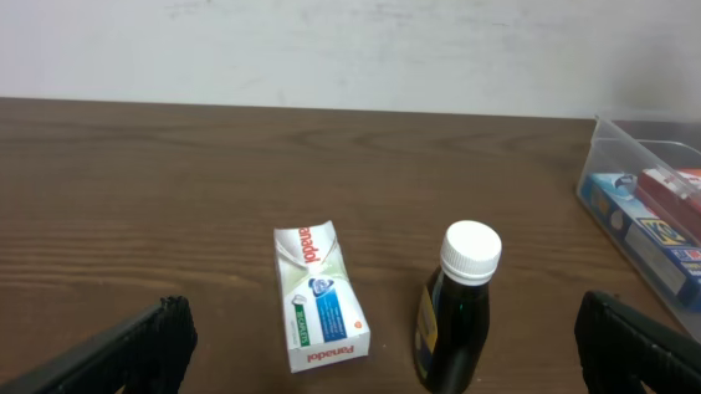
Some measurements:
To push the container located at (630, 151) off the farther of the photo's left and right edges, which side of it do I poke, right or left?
right
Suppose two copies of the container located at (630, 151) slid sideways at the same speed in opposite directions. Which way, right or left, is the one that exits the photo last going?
left
